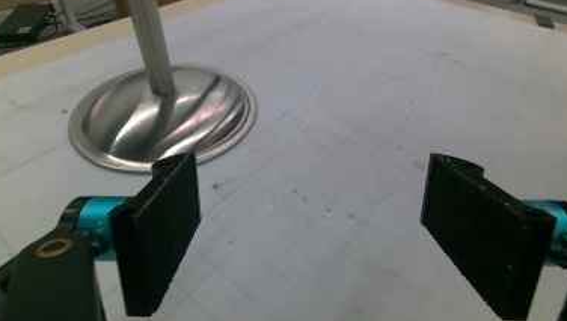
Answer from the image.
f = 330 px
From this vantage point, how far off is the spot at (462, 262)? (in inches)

3.5 inches.

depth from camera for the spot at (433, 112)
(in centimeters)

29.4 centimeters.

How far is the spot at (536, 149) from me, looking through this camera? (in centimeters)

26.5 centimeters.

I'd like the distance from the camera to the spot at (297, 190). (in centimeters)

22.0 centimeters.

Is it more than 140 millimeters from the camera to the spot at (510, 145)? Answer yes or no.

Yes.

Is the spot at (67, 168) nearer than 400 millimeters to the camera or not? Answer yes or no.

Yes.

